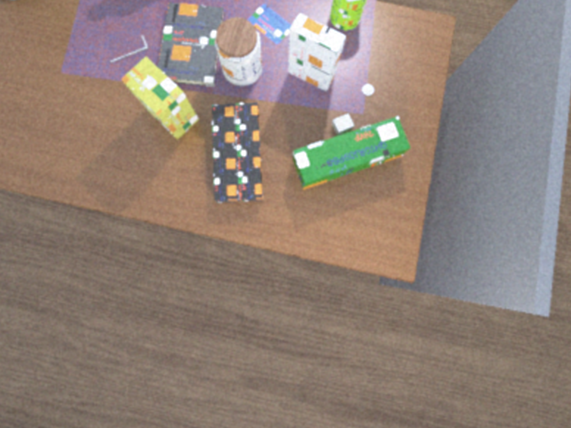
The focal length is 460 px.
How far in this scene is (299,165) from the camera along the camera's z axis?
839 mm

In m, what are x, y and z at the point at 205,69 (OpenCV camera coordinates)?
(-0.164, -0.295, 0.911)

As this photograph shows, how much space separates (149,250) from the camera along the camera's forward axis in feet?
5.413

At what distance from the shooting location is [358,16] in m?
0.900

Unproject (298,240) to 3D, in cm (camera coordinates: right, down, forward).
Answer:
(2.3, 4.8, 89.7)

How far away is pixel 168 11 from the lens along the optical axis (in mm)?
924

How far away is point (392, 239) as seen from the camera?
0.899 metres

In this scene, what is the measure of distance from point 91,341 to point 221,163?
3.470 ft

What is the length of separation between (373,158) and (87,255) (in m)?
1.204

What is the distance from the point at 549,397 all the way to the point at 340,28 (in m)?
1.424

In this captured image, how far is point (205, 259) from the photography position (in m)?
1.648

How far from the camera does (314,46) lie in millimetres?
770

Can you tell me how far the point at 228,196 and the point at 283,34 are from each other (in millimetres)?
370

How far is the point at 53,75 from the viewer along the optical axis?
92.8 cm
